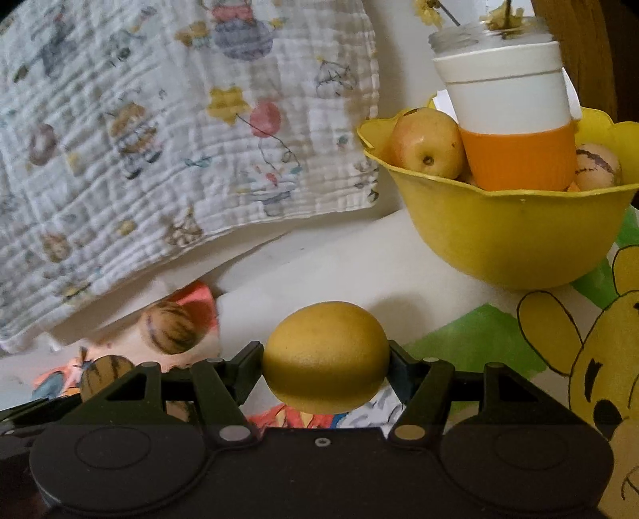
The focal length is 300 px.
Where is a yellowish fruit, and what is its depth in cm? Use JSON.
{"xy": [324, 363], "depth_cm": 11.3}
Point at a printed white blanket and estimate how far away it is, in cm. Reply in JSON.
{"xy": [158, 127], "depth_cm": 17.2}
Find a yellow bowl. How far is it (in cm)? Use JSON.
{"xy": [520, 240], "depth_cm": 12.3}
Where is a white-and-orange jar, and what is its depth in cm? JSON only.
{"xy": [502, 78], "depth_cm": 10.3}
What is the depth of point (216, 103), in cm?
17.3
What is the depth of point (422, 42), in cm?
20.0
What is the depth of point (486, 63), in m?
0.10
